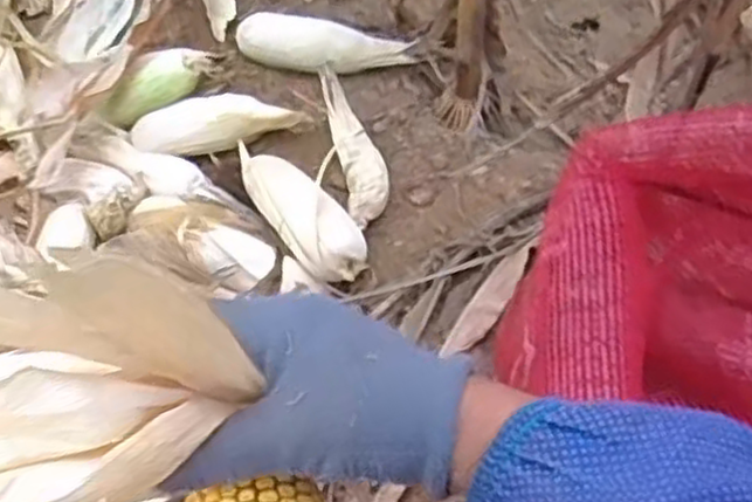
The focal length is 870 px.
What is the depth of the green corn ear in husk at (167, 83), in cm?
108.5
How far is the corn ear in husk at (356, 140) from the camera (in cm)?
96.4
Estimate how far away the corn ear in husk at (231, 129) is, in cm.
103.2
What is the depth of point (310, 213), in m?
0.886
